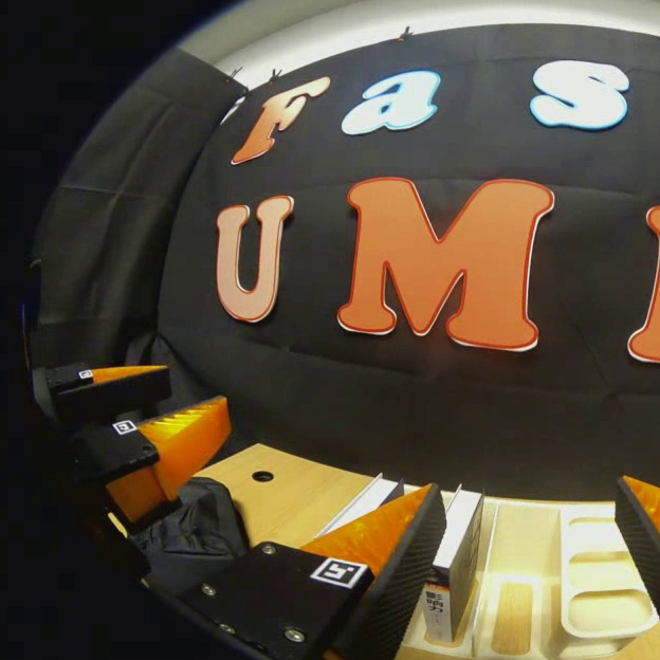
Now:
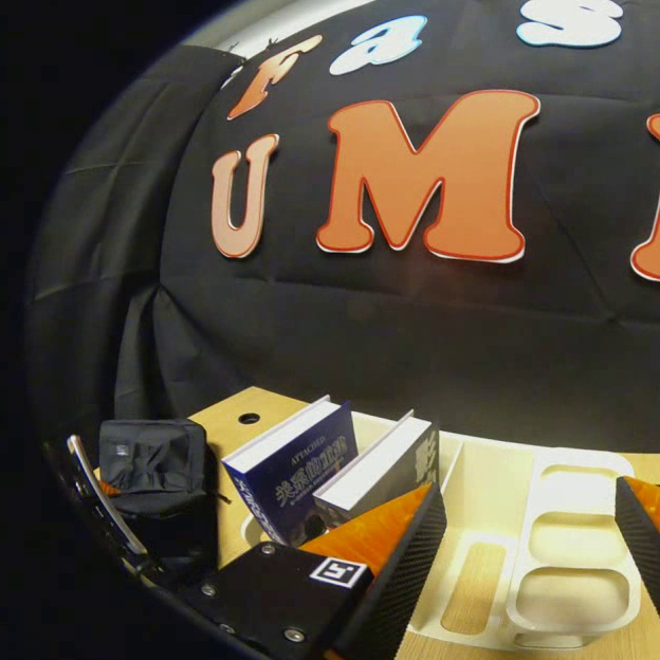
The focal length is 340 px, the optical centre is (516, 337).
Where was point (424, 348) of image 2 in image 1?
[442, 421]
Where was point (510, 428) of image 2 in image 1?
[519, 488]
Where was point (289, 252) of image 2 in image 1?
[305, 323]
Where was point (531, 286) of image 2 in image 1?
[541, 369]
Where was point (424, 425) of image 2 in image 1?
[476, 500]
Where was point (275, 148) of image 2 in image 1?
[289, 212]
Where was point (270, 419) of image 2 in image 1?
[285, 478]
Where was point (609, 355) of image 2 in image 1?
[608, 424]
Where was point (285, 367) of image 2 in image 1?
[299, 431]
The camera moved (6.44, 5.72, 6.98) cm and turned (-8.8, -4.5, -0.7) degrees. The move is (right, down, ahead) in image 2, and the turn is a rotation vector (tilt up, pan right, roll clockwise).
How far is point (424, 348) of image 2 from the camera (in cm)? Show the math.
Same point in image 1: (442, 421)
Lens distortion: too large to triangulate
Depth by eye: about 55.7 cm
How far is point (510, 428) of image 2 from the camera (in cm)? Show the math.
Same point in image 1: (519, 488)
Lens distortion: too large to triangulate
Depth by eye: about 60.6 cm
